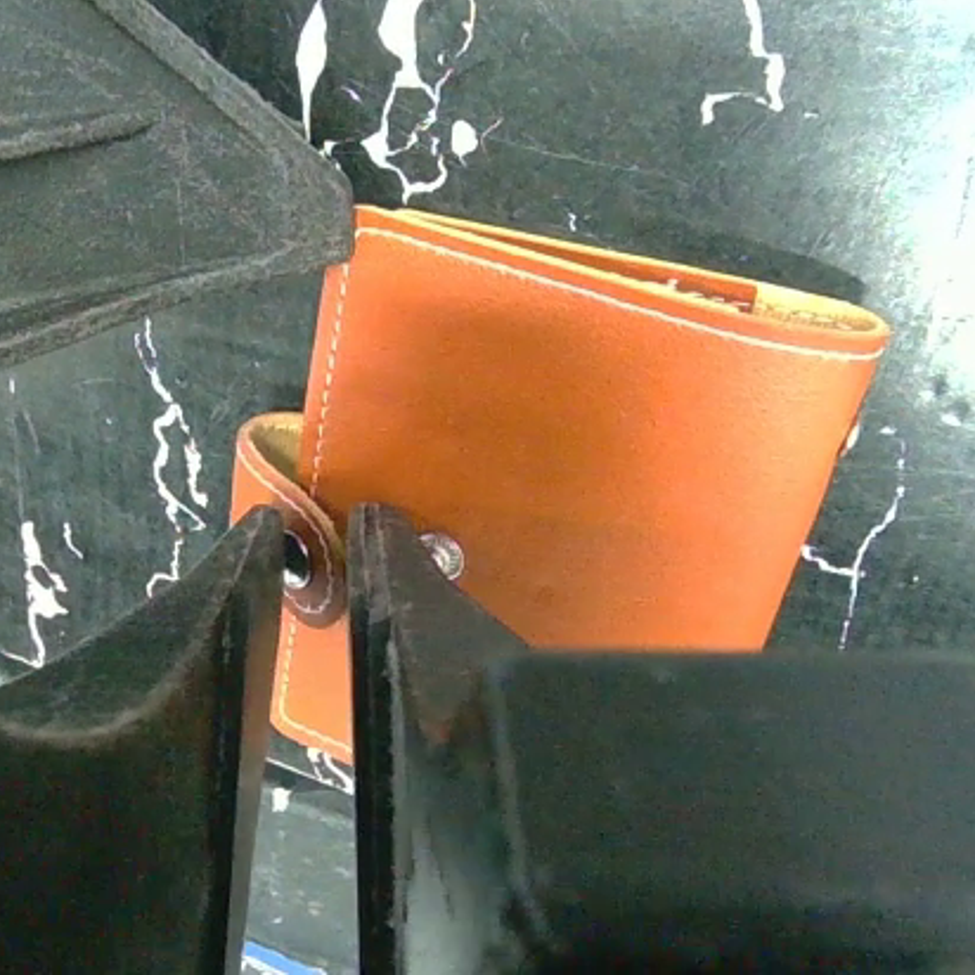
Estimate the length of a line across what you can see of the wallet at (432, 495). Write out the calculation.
Actual size ≈ 8.7 cm
Opposite edges: (237, 455), (791, 569)
Size in the image = sqrt((791 - 237)^2 + (569 - 455)^2) = 566 px
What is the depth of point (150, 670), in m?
0.082
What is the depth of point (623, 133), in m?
0.130
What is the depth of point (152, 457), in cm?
18.8
